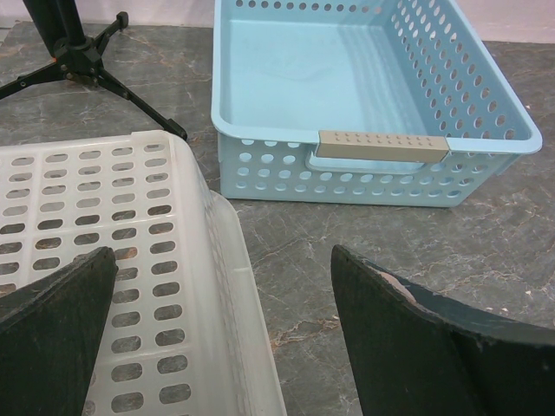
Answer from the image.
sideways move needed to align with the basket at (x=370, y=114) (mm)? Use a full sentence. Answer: The TCP must translate sideways to align with the basket at (x=370, y=114), by 142 millimetres to the right.
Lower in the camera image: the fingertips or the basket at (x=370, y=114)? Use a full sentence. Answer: The fingertips are lower in the camera image.
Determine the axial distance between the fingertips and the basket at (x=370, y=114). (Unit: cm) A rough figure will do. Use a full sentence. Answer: The approach-axis offset between the TCP and the basket at (x=370, y=114) is 22 centimetres.
